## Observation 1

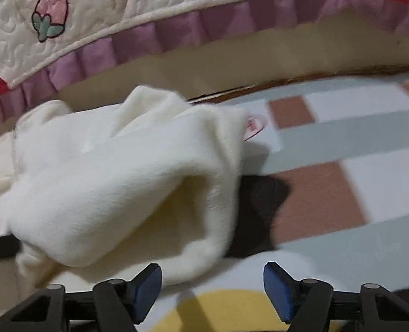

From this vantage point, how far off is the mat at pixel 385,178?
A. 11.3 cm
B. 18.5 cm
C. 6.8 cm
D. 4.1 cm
B
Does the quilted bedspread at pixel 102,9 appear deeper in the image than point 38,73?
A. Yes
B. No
B
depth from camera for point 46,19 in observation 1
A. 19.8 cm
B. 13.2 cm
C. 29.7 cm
C
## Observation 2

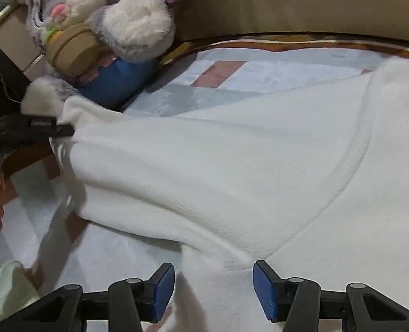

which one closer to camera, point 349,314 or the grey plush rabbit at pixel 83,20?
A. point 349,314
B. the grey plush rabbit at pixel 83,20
A
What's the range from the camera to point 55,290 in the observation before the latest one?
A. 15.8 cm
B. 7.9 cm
B
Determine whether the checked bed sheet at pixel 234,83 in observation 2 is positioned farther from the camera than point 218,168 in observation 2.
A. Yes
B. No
A
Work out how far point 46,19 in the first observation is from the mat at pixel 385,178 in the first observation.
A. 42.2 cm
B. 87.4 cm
A
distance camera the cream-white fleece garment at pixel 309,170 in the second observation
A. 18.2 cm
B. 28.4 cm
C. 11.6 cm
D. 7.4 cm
A
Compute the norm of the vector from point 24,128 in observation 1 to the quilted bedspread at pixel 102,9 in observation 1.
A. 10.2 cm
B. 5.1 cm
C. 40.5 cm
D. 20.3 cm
D
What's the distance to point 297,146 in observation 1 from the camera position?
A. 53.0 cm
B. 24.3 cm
B
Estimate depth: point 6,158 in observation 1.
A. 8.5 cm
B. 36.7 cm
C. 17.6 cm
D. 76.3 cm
B
